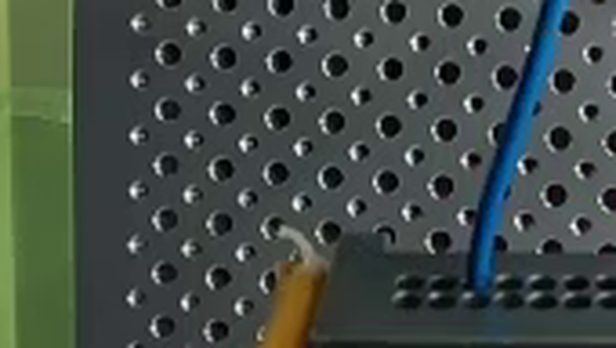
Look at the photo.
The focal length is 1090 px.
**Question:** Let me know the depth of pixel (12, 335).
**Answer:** Around 0.434 m.

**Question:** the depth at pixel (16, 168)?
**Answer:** Around 0.422 m.

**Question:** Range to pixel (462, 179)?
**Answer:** Around 0.379 m.

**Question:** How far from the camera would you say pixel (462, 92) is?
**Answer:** Around 0.375 m.

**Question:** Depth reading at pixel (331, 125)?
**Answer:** Around 0.392 m.

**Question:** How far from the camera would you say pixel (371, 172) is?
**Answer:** Around 0.388 m.

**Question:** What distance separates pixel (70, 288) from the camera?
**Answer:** Around 0.425 m.

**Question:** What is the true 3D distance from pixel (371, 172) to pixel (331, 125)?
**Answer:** Around 0.022 m.

